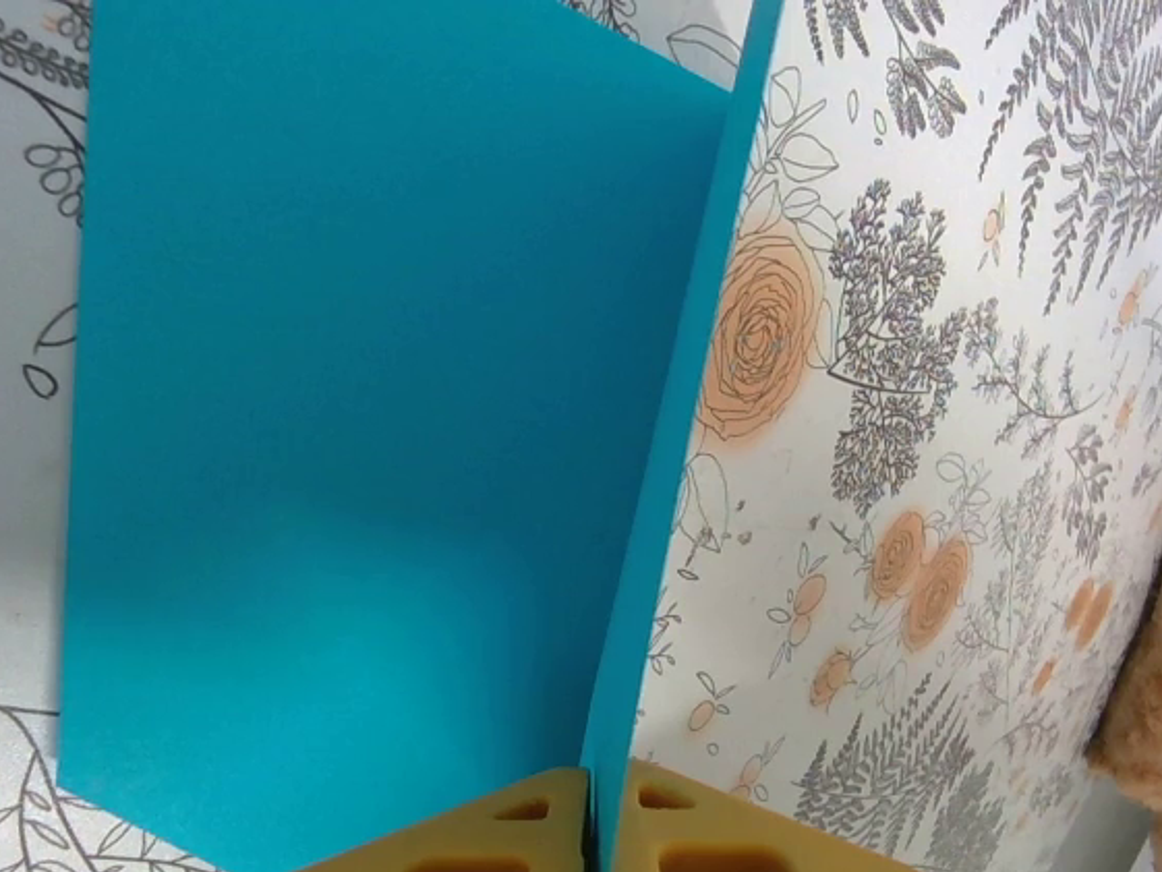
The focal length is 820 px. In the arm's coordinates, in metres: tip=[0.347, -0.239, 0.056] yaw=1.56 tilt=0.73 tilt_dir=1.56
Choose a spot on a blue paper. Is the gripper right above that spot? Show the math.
Blue paper: pixel (390, 233)
Where the gripper would land: (427, 663)
Gap right in the image ≈ 0.003 m
Gap up in the image ≈ 0.059 m
Image right, in the arm's axes = (cos(yaw), sin(yaw)) = (cos(1.56), sin(1.56)) = (0.011, 1.000)
Image up, in the arm's axes = (-sin(yaw), cos(yaw)) = (-1.000, 0.011)
Move = gap right * image right + gap up * image up = 0.003 * (0.011, 1.000) + 0.059 * (-1.000, 0.011) = (-0.059, 0.004) m
Goal = tip + move = (0.347, -0.239) + (-0.059, 0.004) = (0.288, -0.235) m
Distance to move = sqrt((-0.059)^2 + 0.004^2) = 0.059 m
Lined up (within 0.02 m)? 0.059 >= 0.02, so no
